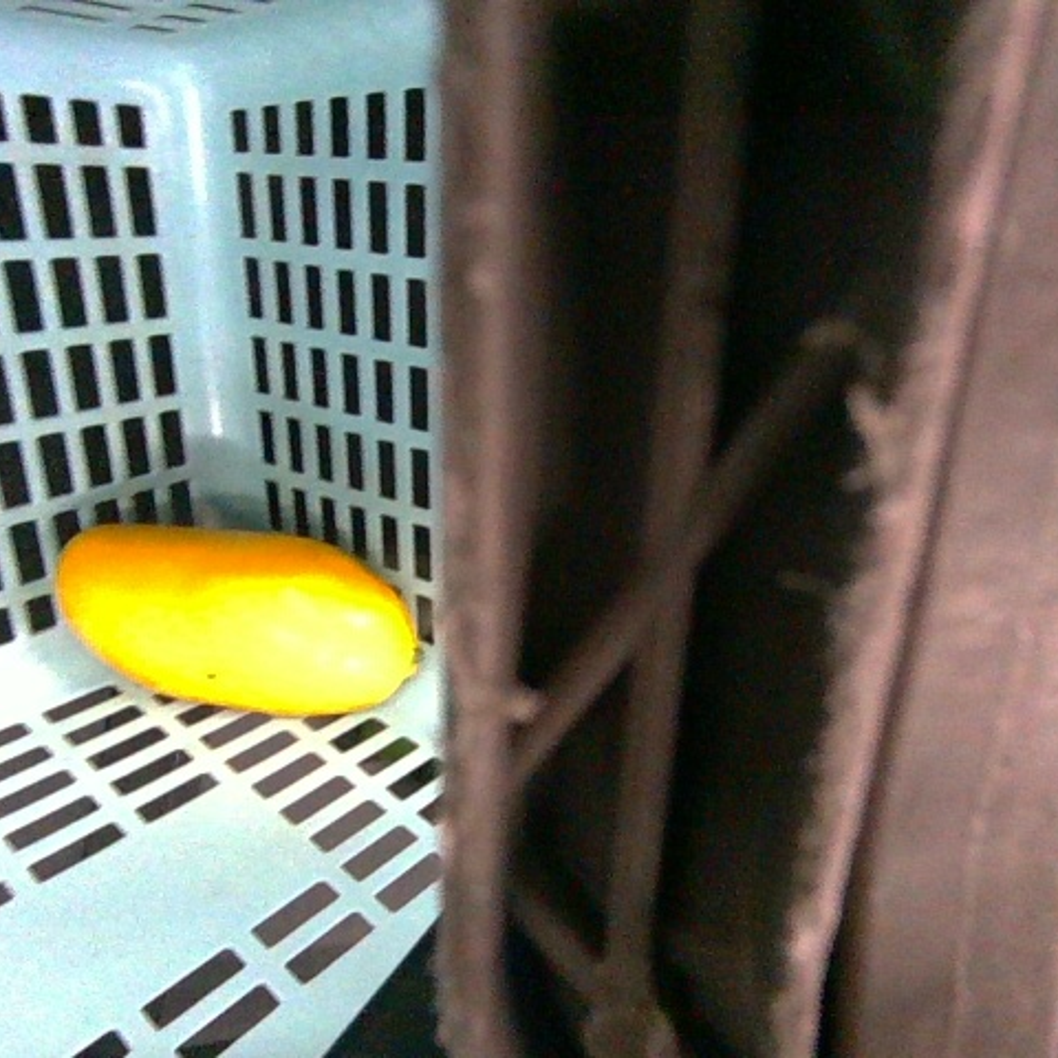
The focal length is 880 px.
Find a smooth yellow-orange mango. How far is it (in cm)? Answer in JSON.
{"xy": [234, 620], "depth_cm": 26.8}
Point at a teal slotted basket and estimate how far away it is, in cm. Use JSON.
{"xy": [23, 245], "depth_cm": 25.4}
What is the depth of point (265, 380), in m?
0.308
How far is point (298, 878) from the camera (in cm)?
23.7
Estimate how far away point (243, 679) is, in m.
0.272
